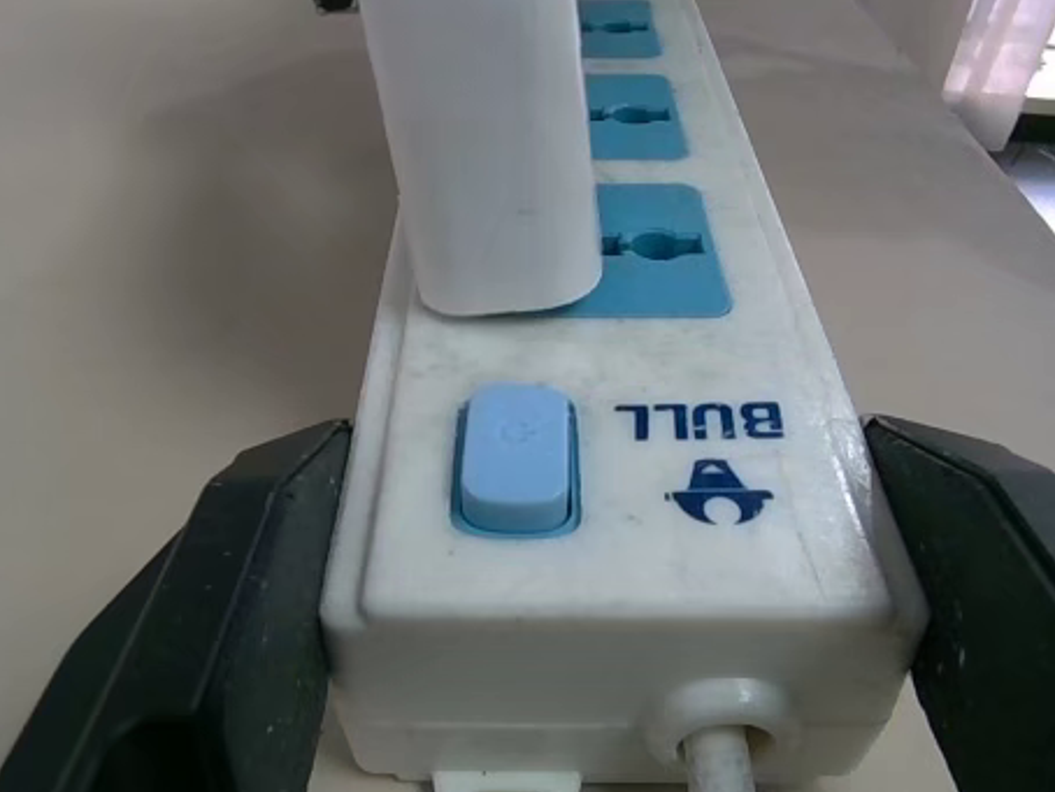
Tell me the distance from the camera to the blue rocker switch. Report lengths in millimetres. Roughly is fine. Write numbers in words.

ninety-two millimetres

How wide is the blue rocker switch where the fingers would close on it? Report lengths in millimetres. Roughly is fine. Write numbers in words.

twelve millimetres

